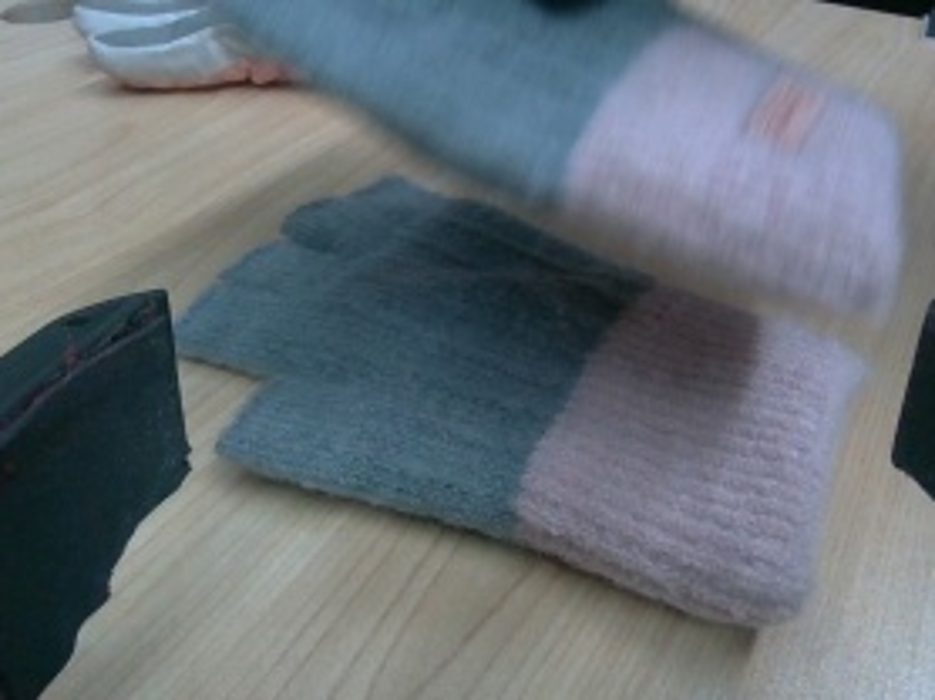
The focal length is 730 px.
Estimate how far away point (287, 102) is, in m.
0.308
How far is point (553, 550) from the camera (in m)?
0.141
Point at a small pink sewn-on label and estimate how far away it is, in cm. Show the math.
Location: (785, 116)
Opposite edges: (761, 101), (812, 127)
Size in the image = √((812 − 761)² + (127 − 101)²) = 57 px
Physical size ≈ 1.0 cm
Depth = focal length × physical size / size in the image = 730 × 1.0 / 57 = 12.8 cm
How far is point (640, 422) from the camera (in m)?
0.155
